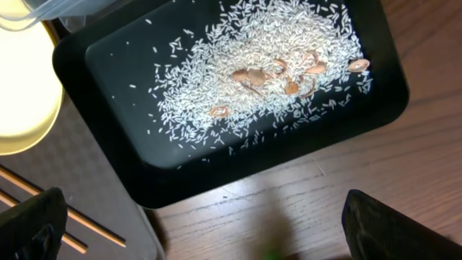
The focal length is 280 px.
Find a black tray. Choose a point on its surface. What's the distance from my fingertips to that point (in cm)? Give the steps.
Where the fingertips would meet: pixel (200, 213), depth ≈ 9.5 cm
Black tray: pixel (96, 74), depth ≈ 29.1 cm
Forward = object depth − fingertip depth = 29.1 − 9.5 = 19.6 cm
Right of the fingertips ≈ -10.8 cm
Down from the fingertips ≈ -7.3 cm
Straight-line distance = √(forward² + right² + down²) = √(19.6² + (-10.8)² + (-7.3)²) = 23.5 cm
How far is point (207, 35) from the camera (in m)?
0.268
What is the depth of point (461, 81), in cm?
25.7
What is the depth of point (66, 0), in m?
0.180
